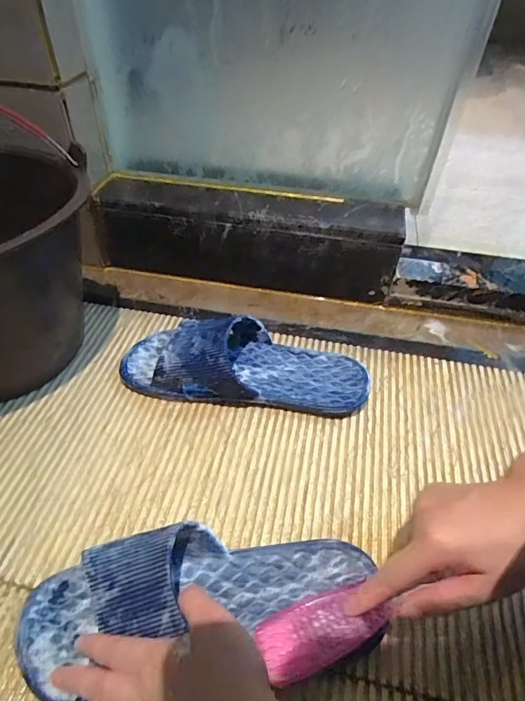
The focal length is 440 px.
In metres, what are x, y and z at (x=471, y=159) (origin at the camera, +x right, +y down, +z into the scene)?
(0.471, -0.430, 1.030)

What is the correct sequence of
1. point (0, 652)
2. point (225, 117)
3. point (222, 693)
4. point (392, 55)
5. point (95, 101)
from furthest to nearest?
point (225, 117) → point (95, 101) → point (392, 55) → point (0, 652) → point (222, 693)

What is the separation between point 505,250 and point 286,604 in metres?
0.67

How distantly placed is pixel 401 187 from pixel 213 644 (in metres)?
0.56

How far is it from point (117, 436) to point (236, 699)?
0.957 feet

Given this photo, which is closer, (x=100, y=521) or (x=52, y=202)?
(x=100, y=521)

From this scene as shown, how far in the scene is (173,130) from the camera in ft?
2.25

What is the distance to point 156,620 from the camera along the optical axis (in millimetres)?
283

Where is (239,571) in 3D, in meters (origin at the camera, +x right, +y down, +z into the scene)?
(-0.019, 0.179, 0.346)

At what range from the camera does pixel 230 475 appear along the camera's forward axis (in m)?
0.43

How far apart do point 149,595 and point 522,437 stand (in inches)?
15.83

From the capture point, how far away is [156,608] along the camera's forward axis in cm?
28.5

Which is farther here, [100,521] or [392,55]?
[392,55]

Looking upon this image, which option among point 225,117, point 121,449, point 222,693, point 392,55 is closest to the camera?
point 222,693

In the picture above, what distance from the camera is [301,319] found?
2.037ft

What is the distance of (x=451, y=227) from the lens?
2.632 ft

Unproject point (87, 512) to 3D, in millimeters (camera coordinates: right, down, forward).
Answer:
(-162, 150, 392)

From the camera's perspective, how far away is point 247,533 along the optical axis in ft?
1.26

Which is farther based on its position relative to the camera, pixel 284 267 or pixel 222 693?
pixel 284 267

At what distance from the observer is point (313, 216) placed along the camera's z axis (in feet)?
1.93

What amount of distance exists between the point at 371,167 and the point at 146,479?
1.544 ft

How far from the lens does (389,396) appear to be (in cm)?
50.3

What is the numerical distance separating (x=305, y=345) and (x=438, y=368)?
0.537ft
